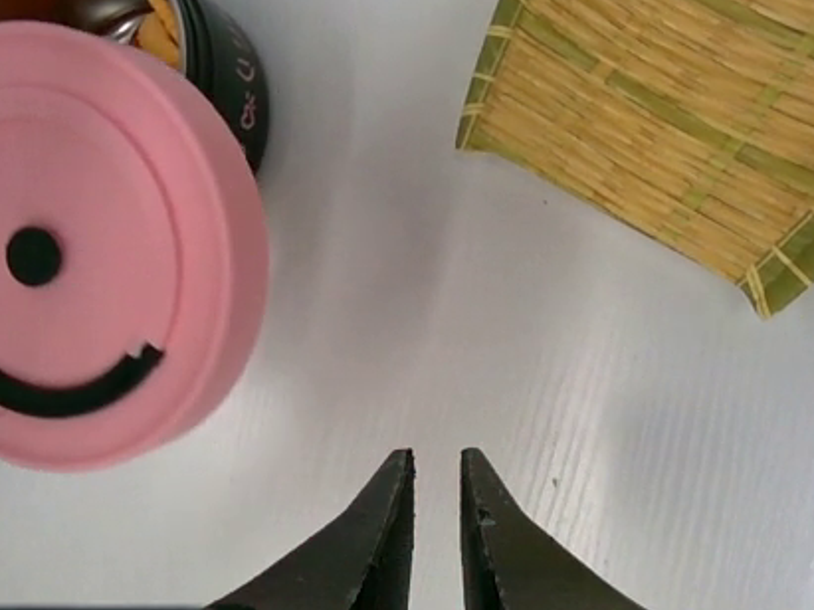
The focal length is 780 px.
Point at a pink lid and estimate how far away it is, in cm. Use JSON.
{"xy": [84, 321], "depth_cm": 21.0}
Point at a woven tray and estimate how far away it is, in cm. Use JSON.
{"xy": [735, 58], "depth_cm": 26.6}
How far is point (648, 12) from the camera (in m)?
0.274
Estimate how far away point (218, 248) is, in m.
0.196
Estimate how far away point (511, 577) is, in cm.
8.6
